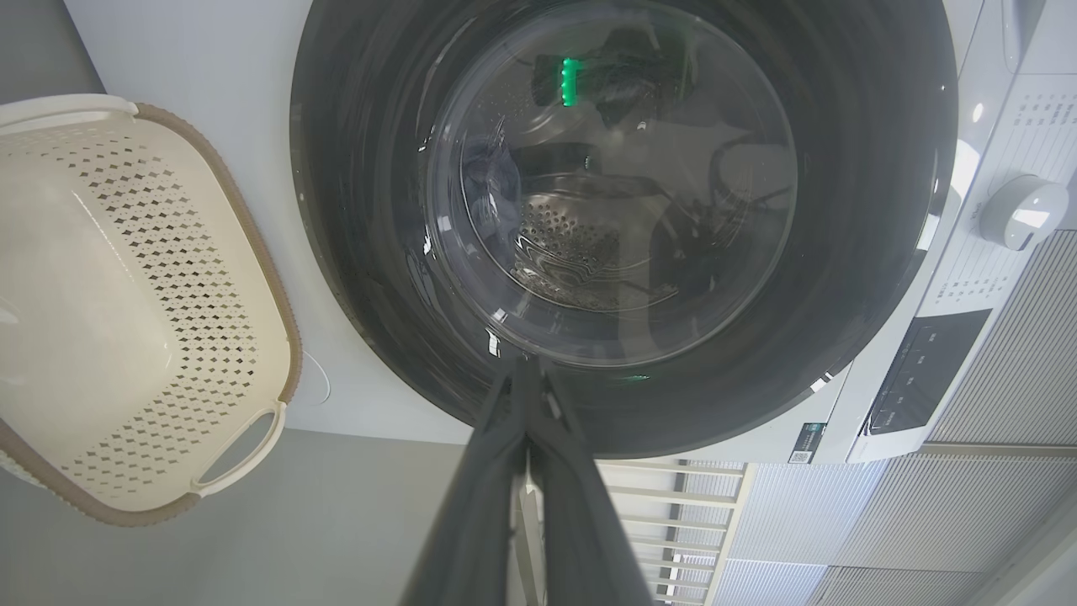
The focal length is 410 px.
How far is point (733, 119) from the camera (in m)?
0.295
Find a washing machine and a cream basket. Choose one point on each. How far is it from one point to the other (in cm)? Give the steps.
Washing machine: pixel (667, 192), depth ≈ 33.2 cm
Cream basket: pixel (151, 350), depth ≈ 40.4 cm
Offset in the image plane ≈ 51.4 cm
Depth offset = 40.4 − 33.2 = 7.2 cm
Distance = √(offset in the image plane² + depth offset²) = √(51.4² + 7.2²) = 51.9 cm
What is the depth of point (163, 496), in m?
0.300
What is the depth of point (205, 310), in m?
0.411
